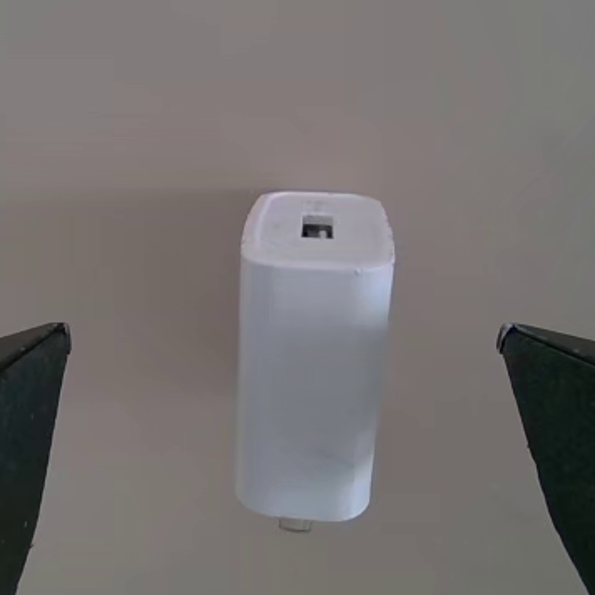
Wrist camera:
In reality, the small white boxy charger is 0.023 meters wide.
The actual length of the small white boxy charger is close to 0.062 meters.
The camera sees the small white boxy charger at a depth of 0.107 meters.
